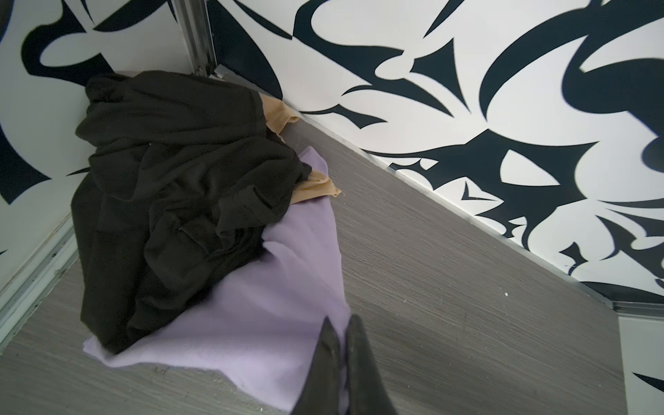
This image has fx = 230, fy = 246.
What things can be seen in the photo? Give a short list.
Black, purple and tan cloths, patterned walls, gripper
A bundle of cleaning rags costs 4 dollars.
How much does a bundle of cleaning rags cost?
4 dollars
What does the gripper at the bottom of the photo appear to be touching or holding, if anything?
The light purple cloth
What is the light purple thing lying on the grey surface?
A piece of cloth
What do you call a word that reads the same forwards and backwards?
A palindrome
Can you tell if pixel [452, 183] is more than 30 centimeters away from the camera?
yes
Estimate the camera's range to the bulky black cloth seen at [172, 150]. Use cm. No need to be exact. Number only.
27
